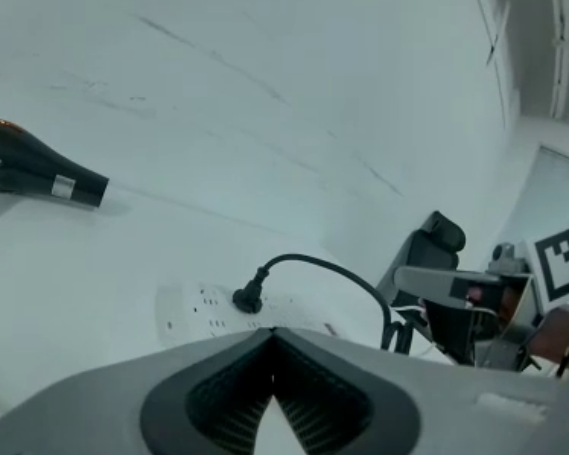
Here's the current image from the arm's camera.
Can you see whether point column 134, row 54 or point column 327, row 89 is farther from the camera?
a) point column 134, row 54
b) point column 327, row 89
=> b) point column 327, row 89
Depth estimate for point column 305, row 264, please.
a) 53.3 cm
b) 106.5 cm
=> a) 53.3 cm
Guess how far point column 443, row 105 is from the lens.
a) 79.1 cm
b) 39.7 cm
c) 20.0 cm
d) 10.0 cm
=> a) 79.1 cm
